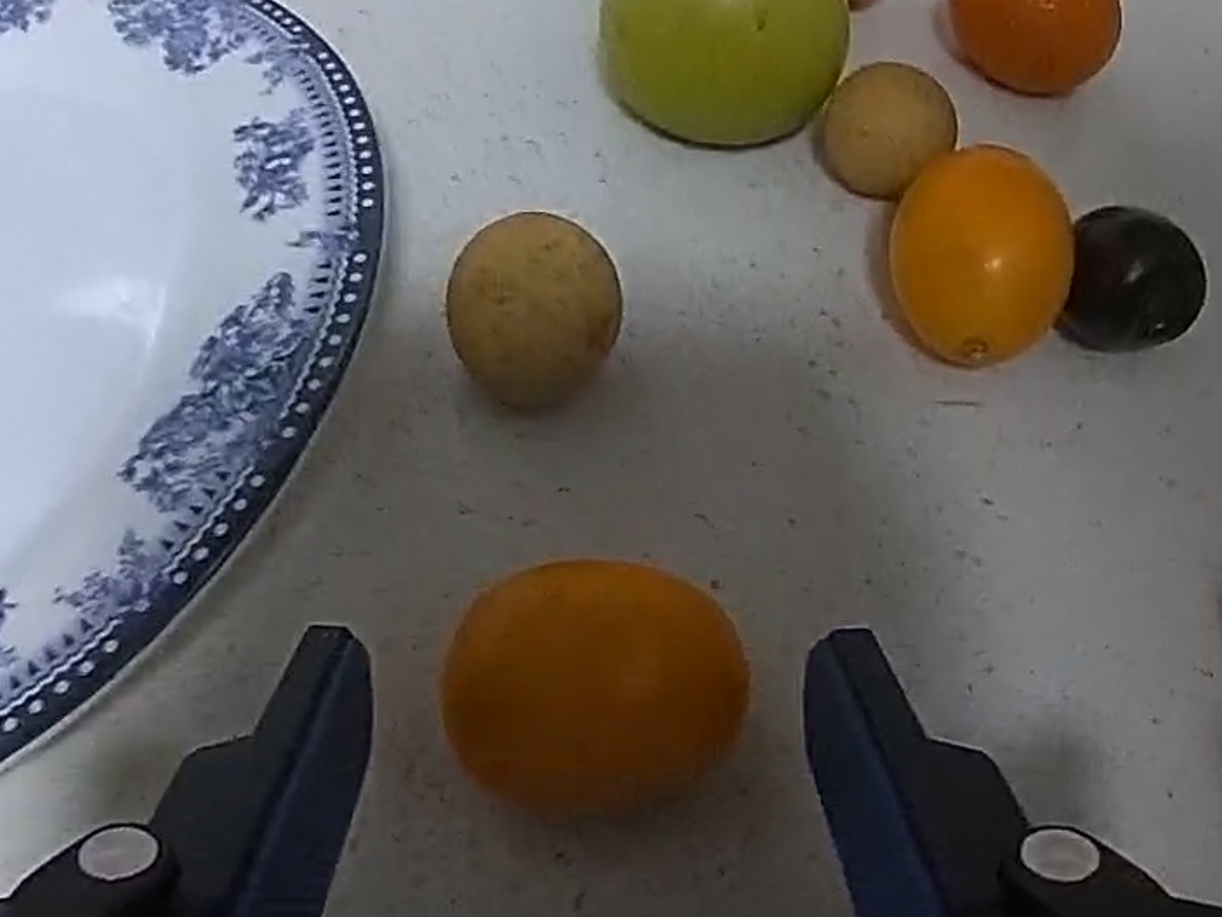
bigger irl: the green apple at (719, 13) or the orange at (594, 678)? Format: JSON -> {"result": "green apple"}
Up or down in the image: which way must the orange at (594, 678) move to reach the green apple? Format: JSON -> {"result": "up"}
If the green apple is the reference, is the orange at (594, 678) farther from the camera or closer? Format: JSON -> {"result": "closer"}
